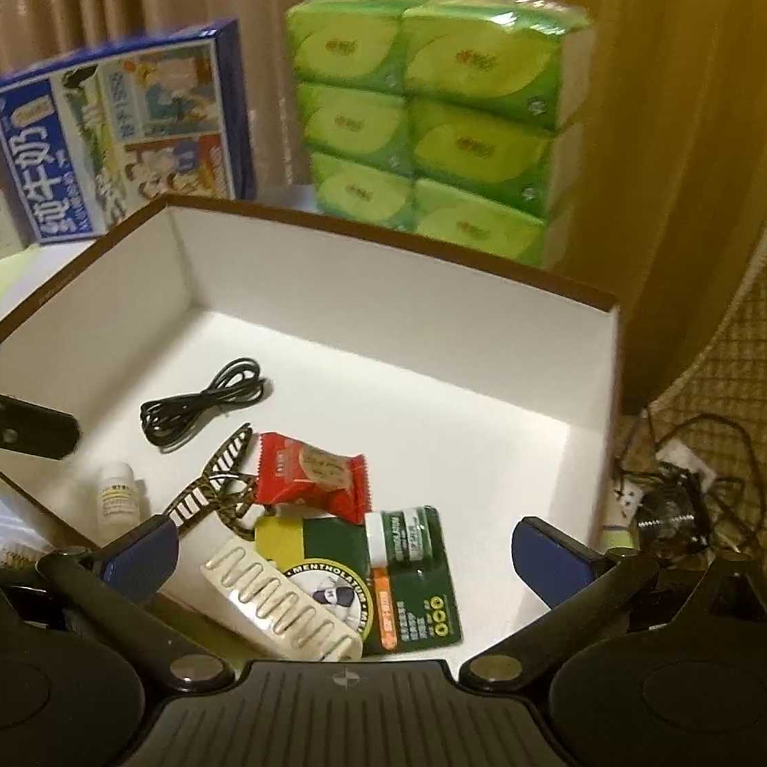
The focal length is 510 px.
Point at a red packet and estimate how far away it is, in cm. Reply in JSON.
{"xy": [299, 473], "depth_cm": 28.6}
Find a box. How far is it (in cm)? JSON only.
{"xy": [105, 130], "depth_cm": 43.9}
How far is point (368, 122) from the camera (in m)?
0.423
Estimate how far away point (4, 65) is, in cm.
103.2
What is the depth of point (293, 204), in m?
0.573
